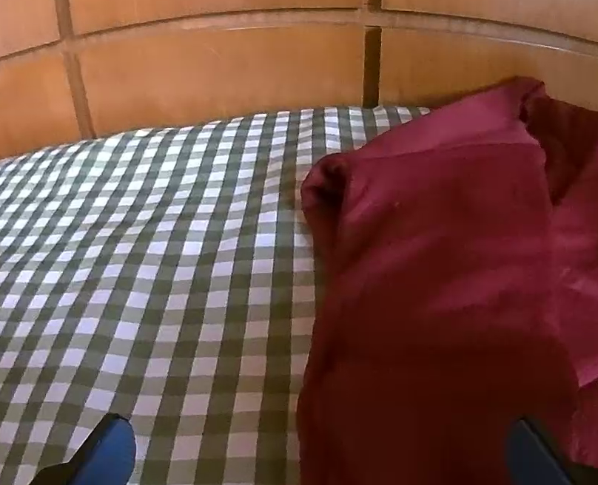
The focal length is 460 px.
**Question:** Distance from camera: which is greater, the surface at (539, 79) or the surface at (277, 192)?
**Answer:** surface at (539, 79)

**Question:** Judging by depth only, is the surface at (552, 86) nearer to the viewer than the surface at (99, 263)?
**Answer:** Nope

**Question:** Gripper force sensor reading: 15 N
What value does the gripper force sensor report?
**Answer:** The gripper force sensor reports 15 N.

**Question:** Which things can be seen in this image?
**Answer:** A dark red cloth, a checked fabric, an orange-brown panelled surface and two gripper tips are in view.

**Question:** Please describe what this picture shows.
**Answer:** A dark red cloth lies on a green-and-white checked fabric in front of an orange-brown panelled surface, with the tips of a gripper visible at the lower edge.

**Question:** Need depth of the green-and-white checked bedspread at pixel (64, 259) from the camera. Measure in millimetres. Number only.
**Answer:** 315

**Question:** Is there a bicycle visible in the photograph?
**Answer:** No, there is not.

